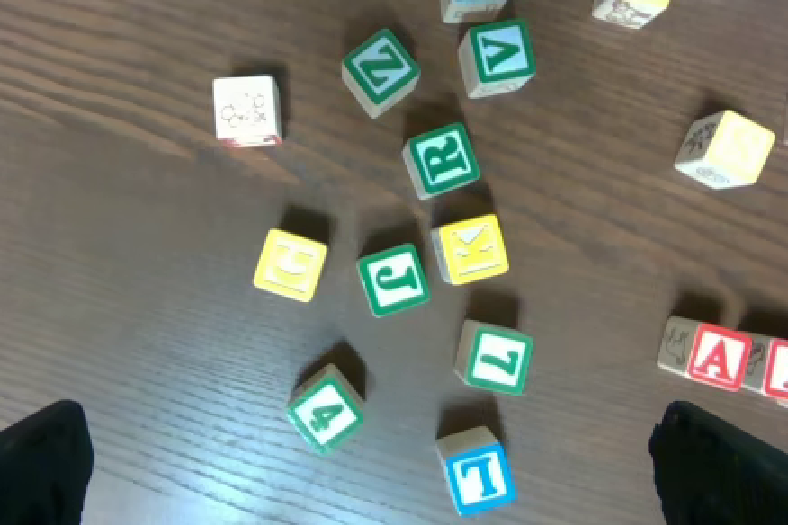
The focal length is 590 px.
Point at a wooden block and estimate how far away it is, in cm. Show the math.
Location: (324, 407)
Opposite edges: (303, 383), (348, 437)
Size in the image = sqrt((348 - 303)^2 + (437 - 383)^2) = 70 px
Physical size ≈ 3.4 cm
Depth = focal length * physical size / size in the image = 590 * 3.4 / 70 = 28.7 cm
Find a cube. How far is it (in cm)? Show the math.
Location: (474, 457)
Opposite edges: (446, 479), (508, 461)
Size in the image = sqrt((508 - 446)^2 + (479 - 461)^2) = 65 px
Physical size ≈ 3.2 cm
Depth = focal length * physical size / size in the image = 590 * 3.2 / 65 = 29.0 cm
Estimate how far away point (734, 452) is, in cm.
7.5
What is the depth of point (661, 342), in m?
0.325
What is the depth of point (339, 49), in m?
0.324
